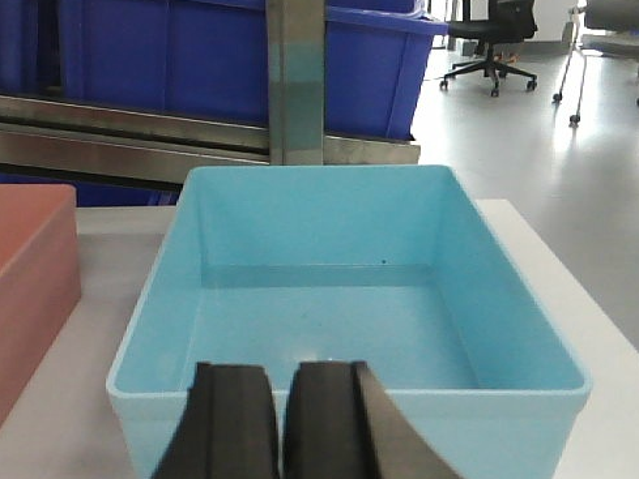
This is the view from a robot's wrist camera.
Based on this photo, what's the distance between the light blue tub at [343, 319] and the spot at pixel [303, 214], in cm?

roughly 10.6 centimeters

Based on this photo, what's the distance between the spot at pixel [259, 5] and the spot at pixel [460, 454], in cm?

roughly 55.3 centimeters

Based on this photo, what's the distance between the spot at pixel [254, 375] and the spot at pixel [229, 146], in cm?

roughly 68.0 centimeters

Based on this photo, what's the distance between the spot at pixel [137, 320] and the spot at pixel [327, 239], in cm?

roughly 26.6 centimeters

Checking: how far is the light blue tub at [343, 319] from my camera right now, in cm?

53.7 centimeters or so.

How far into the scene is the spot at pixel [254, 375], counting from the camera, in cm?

I'd say 10.8 centimeters.

